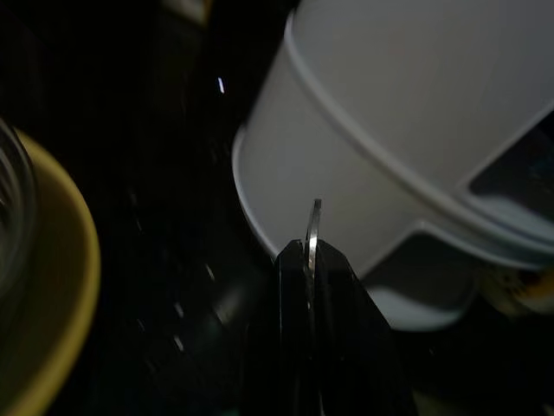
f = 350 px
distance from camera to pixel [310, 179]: 19 cm
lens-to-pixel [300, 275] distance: 8 cm
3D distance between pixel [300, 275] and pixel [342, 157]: 10 cm
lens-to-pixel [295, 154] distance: 19 cm
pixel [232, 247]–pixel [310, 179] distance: 7 cm
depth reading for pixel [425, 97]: 14 cm
